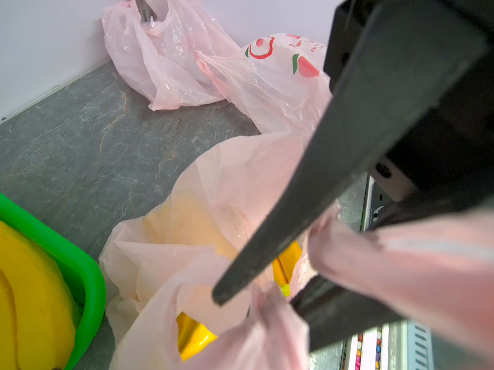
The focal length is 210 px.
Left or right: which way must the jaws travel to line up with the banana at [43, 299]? left
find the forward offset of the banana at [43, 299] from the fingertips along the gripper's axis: 2.6 inches
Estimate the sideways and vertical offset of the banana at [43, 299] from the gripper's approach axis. left 8.0 inches and down 3.6 inches
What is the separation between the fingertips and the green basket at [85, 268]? 9.1 inches
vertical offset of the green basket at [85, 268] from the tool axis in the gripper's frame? down 3.5 inches
